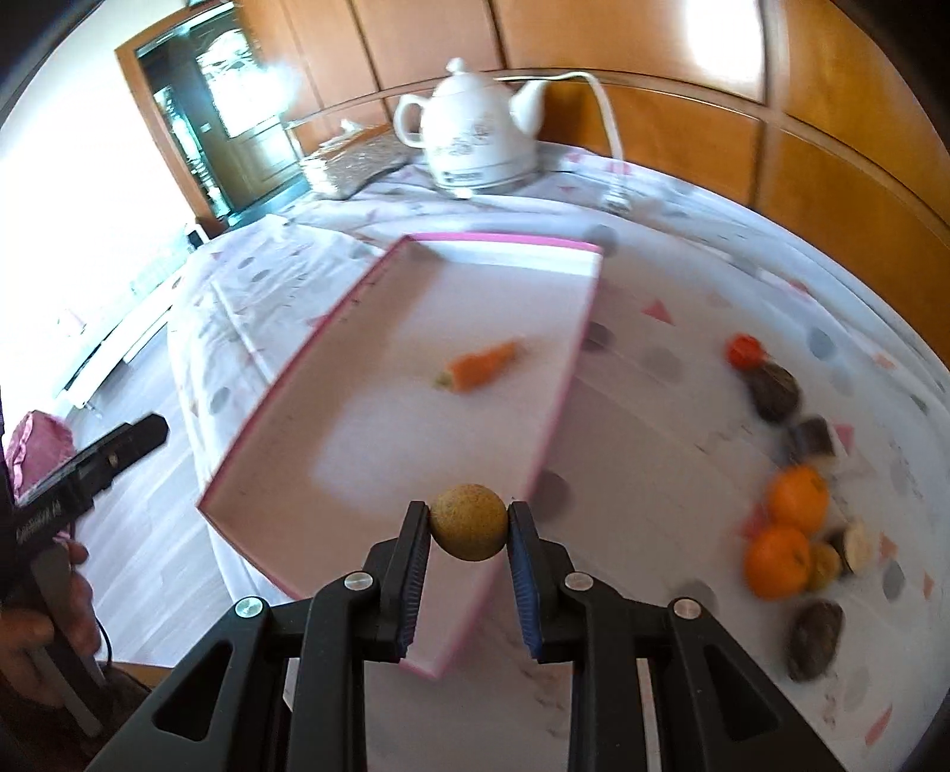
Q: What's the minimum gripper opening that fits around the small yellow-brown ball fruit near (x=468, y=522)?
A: I'd put it at 23 millimetres.
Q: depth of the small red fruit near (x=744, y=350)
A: 195 millimetres.
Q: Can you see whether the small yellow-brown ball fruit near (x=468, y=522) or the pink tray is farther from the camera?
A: The pink tray is further away.
